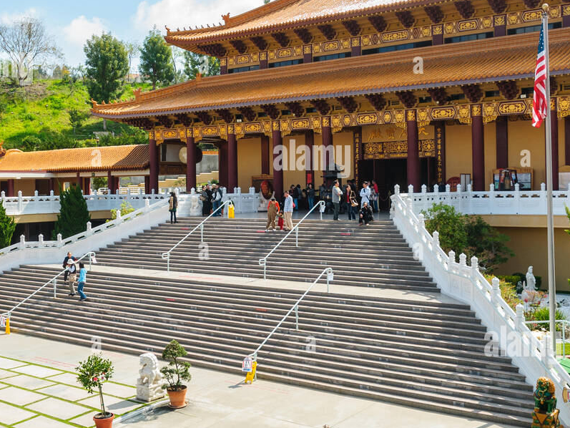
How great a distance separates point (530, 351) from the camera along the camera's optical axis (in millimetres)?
12147

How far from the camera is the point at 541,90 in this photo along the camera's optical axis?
1271cm

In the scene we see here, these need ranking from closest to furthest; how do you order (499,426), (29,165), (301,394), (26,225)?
(499,426), (301,394), (26,225), (29,165)

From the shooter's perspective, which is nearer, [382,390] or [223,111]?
[382,390]

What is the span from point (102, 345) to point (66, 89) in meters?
67.1

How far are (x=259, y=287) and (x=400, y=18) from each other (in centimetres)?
1502

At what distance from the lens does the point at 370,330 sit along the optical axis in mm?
14985

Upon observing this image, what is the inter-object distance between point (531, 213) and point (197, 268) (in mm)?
11573

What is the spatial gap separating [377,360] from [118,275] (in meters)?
11.0

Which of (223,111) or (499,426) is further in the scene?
(223,111)

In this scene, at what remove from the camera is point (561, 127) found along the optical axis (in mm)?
23600

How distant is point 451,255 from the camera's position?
1636 centimetres

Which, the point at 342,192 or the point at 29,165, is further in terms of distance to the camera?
the point at 29,165

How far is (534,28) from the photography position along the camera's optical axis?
2363 centimetres

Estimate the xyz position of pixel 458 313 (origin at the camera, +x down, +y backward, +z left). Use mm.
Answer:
(2416, -14665, -4201)

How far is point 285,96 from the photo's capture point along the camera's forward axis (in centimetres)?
2658

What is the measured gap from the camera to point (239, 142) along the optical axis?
33.4 meters

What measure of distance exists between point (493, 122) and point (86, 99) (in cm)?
5989

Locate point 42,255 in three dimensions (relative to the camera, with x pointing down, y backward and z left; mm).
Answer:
(1679, -25624, 9974)

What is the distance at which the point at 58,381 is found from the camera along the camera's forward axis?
1454cm

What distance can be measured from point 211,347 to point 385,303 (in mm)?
4672

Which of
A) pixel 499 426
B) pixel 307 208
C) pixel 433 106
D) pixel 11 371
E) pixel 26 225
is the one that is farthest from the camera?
pixel 26 225

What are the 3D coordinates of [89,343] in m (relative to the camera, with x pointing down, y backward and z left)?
(3.75, -18.05, 5.65)
